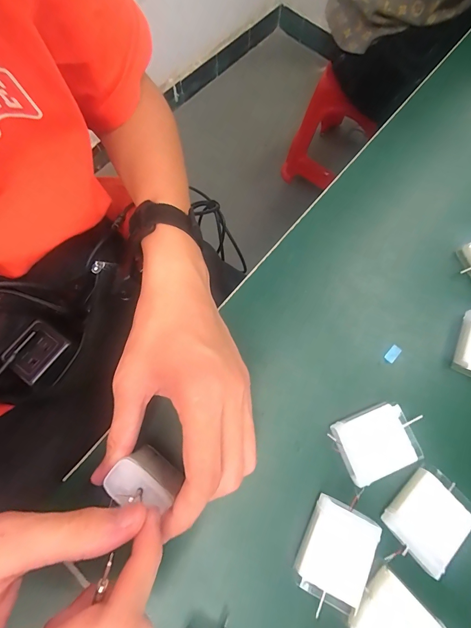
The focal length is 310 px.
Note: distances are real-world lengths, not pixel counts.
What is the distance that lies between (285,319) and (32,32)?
0.886 ft

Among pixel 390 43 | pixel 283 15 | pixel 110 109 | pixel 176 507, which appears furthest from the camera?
pixel 283 15

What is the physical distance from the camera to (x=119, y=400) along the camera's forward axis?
21.1 cm

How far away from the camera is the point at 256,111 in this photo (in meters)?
1.18

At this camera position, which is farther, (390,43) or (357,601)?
(390,43)

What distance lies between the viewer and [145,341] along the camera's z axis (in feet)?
0.67

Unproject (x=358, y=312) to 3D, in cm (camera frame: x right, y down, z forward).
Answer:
(10.6, -0.2, 26.4)

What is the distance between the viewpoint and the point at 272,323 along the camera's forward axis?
266 millimetres

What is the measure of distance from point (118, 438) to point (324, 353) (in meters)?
0.16

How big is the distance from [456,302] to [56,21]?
0.39 meters

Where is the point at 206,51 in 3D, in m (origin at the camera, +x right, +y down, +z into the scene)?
(-0.111, -1.010, 1.117)

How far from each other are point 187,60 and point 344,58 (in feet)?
2.68

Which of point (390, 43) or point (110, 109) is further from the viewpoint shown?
point (390, 43)

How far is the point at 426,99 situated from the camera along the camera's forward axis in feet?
1.06

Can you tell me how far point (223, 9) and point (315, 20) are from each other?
1.266 feet

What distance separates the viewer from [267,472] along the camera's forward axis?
0.23 m

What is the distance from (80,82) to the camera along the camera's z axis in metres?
0.26

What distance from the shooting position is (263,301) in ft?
0.88

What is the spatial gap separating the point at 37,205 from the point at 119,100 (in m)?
0.12

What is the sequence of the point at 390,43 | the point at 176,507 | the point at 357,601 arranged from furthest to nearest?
the point at 390,43 → the point at 357,601 → the point at 176,507

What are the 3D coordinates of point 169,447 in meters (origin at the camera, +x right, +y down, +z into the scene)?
(-0.052, 0.105, 0.265)

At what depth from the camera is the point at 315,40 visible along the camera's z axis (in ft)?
3.85

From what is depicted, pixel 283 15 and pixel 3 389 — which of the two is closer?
pixel 3 389
